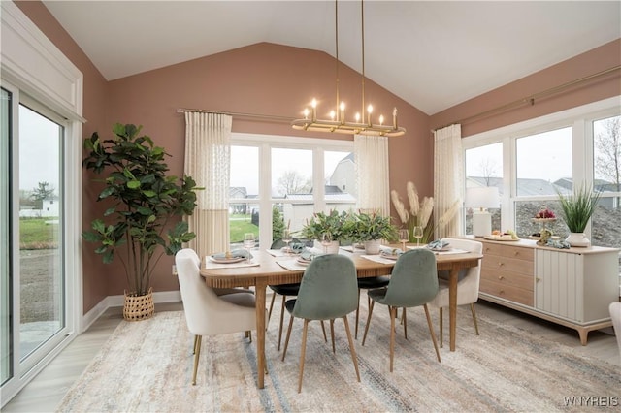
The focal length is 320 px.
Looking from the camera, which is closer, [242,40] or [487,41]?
[487,41]

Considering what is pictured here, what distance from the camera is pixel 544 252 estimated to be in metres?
3.07

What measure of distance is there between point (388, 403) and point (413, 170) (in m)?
3.89

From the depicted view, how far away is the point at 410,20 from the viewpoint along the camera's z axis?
354 centimetres

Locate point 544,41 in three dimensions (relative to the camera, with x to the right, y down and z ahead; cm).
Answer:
(231, -163, 319)

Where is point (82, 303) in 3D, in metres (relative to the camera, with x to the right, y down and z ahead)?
(-2.14, 0.92, 3.04)

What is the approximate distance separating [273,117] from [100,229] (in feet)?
8.03

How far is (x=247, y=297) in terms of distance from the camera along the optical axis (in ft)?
8.13

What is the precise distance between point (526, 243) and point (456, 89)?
2258mm

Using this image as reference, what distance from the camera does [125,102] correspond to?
3.82 m

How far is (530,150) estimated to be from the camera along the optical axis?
384 cm

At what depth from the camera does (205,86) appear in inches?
162

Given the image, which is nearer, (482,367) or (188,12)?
(482,367)

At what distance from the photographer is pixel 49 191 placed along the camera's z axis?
268 centimetres

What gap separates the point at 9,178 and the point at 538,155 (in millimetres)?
4881

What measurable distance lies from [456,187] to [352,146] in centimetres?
159

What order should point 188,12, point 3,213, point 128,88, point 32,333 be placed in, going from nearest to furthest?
point 3,213 → point 32,333 → point 188,12 → point 128,88

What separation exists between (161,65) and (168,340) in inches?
123

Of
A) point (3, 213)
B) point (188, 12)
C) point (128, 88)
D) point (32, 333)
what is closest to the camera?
point (3, 213)

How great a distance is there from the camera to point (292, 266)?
2.25 m

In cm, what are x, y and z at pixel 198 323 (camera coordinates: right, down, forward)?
(-74, 77, 212)

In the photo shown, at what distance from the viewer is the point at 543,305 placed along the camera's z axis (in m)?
3.07
